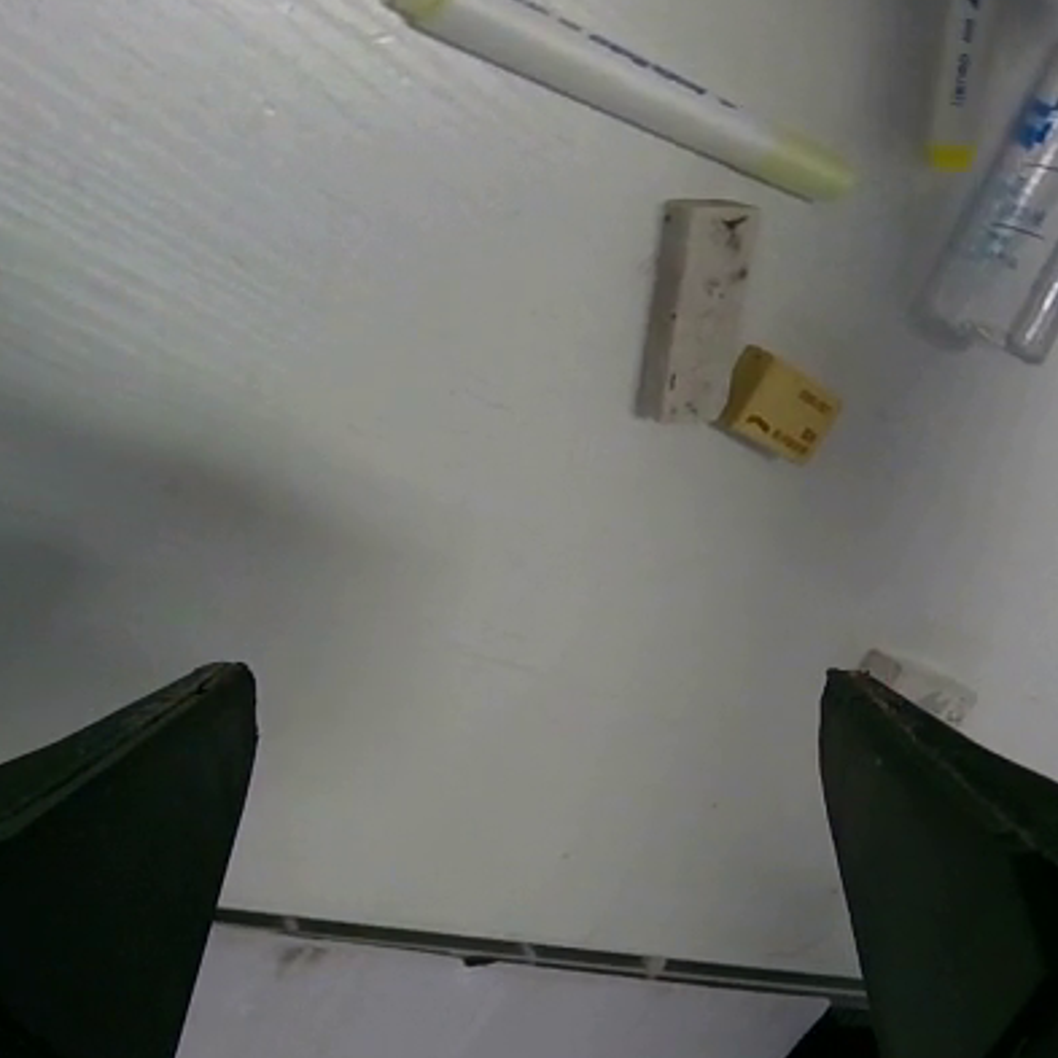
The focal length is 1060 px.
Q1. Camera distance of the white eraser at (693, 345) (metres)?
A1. The camera is separated from the white eraser at (693, 345) by 0.261 m.

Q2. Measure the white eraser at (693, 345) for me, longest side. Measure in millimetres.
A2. The overall length of the white eraser at (693, 345) works out to 54 mm.

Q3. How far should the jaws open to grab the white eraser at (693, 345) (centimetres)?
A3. The white eraser at (693, 345) is roughly 2.3 cm across.

